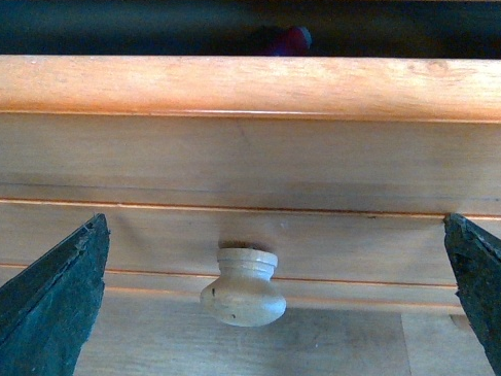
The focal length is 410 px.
What two moves in the plane normal to the approach direction would put the TCP in line with the round knob? (Unit: millimetres) 6 to the left, 26 down
What's the depth to the drawer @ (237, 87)? (Unit: millimetres) 68
teleop check: sideways distance from claw to the drawer? (Unit: millimetres) 8 to the left
in gripper frame, up/down to the drawer? (Unit: millimetres) 42 up
If I'm looking through this camera, how far away is the round knob? (Unit: millimetres) 115
